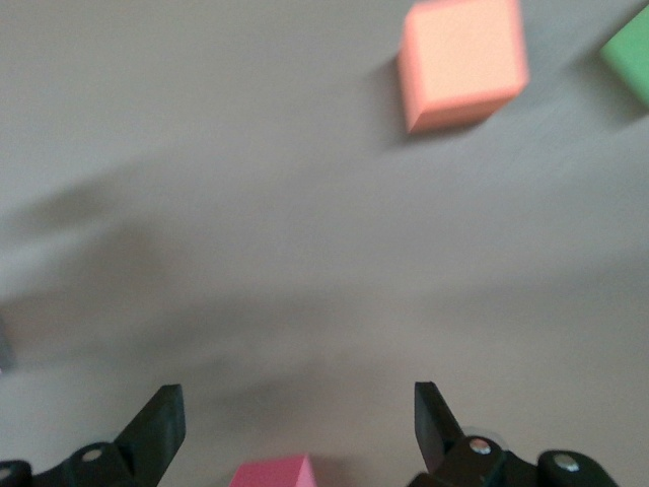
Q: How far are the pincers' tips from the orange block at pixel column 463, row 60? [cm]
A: 19.9 centimeters.
